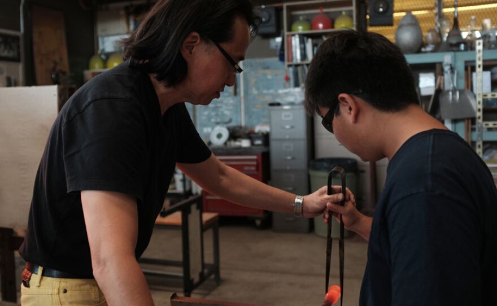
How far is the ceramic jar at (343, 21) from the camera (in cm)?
553.9
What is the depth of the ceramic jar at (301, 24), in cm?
568.4
